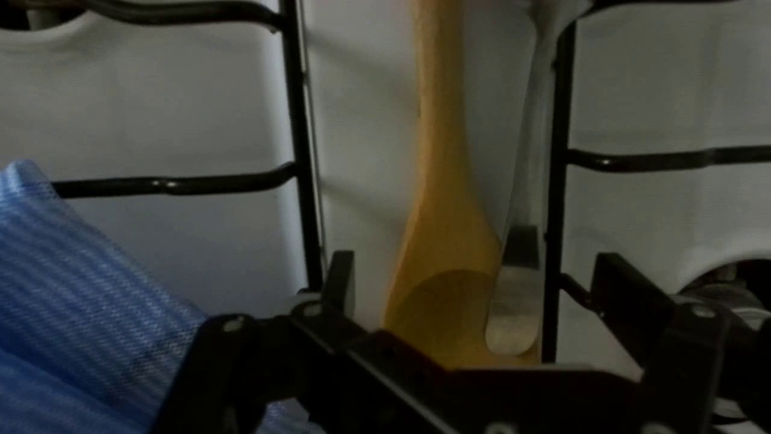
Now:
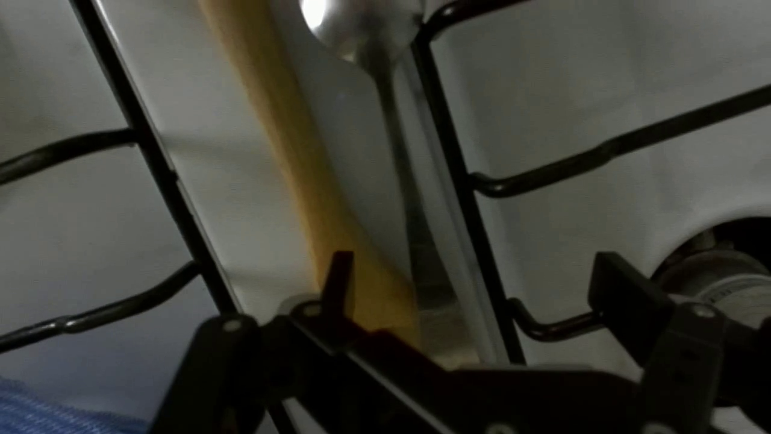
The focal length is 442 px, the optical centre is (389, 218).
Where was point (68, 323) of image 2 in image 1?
[169, 184]
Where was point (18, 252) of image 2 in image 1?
[98, 110]
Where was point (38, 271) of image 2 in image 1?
[112, 135]
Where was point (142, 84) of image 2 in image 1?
out of view
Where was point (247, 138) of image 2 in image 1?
[389, 58]
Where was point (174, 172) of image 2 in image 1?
[306, 74]
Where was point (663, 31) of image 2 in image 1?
[755, 77]
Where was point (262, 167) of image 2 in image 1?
[393, 90]
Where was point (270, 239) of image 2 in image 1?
[376, 161]
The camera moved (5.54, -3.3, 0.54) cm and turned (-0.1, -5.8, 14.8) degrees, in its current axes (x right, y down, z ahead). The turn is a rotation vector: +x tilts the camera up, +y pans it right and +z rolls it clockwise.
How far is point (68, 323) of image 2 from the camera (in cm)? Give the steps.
In image 1: (169, 184)
Lens distortion: small
Without the rotation = (169, 184) rotated by (0.1, 5.8, -14.8) degrees = (221, 234)
Parallax in x = 221 − 68 = 153 px
Pixels from centre = 221 − 389 = -168 px
Depth = (focal length × move right − pixels from centre × move ahead) ÷ parallax = (442 × 5.54 − (-168) × 0.54) ÷ 153 = (2448.68 − (-90.72)) ÷ 153 = 2539.4 ÷ 153 = 16.6 cm
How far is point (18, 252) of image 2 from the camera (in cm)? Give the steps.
In image 1: (98, 110)
Lens distortion: small
Without the rotation = (98, 110) rotated by (0.1, 5.8, -14.8) degrees = (141, 183)
Parallax in x = 141 − 18 = 123 px
Pixels from centre = 141 − 389 = -248 px
Depth = (focal length × move right − pixels from centre × move ahead) ÷ parallax = (442 × 5.54 − (-248) × 0.54) ÷ 123 = (2448.68 − (-133.92)) ÷ 123 = 2582.6 ÷ 123 = 21.0 cm
